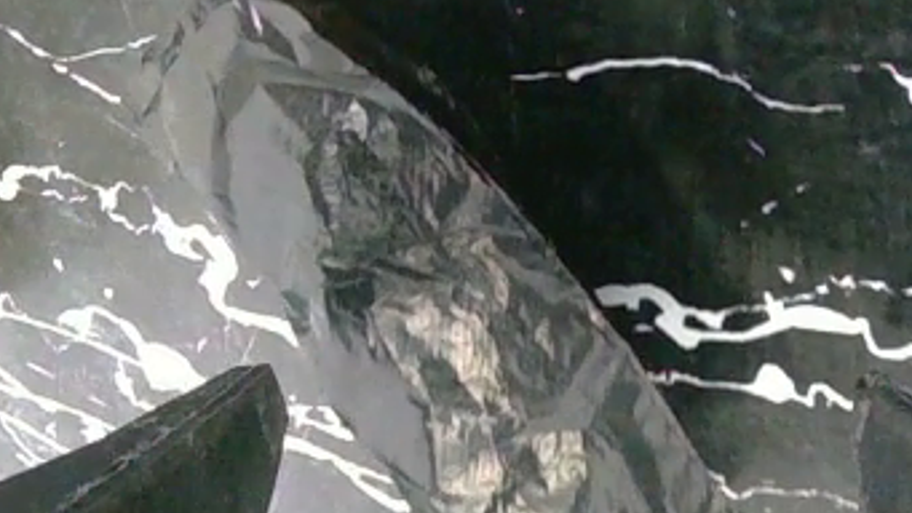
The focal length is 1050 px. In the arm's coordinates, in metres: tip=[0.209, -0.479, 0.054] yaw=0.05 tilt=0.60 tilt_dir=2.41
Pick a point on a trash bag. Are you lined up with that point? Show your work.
Trash bag: pixel (530, 444)
Spot straight below the gripper: (579, 368)
Offset right in the picture ~ -0.008 m
Offset up in the picture ~ -0.016 m
Picture right, in the arm's axes = (cos(yaw), sin(yaw)) = (cos(0.05), sin(0.05)) = (0.999, 0.050)
Picture up, in the arm's axes = (-sin(yaw), cos(yaw)) = (-0.050, 0.999)
Move = offset right * picture right + offset up * picture up = -0.008 * (0.999, 0.050) + (-0.016) * (-0.050, 0.999) = (-0.007, -0.016) m
New position = tip + move = (0.209, -0.479) + (-0.007, -0.016) = (0.202, -0.495) m
Distance to move = sqrt((-0.007)**2 + (-0.016)**2) = 0.017 m
Lined up (within 0.02 m)? 0.017 < 0.02, so yes
